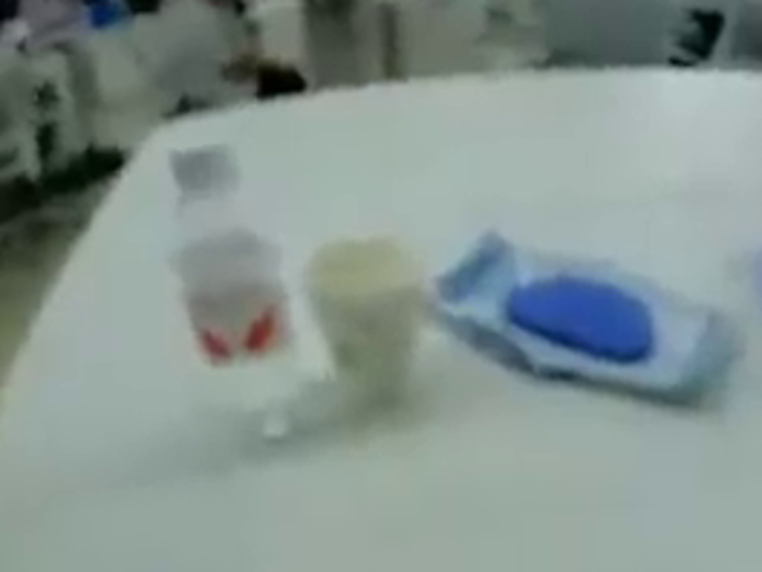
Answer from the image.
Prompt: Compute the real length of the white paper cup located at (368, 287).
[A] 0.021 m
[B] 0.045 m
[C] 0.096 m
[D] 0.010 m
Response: [C] 0.096 m

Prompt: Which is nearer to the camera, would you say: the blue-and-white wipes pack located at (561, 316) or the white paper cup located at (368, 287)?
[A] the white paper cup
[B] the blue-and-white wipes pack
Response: [A] the white paper cup

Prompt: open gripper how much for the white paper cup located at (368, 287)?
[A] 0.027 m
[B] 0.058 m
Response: [B] 0.058 m

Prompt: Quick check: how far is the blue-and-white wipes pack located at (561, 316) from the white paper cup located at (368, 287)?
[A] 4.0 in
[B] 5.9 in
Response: [B] 5.9 in

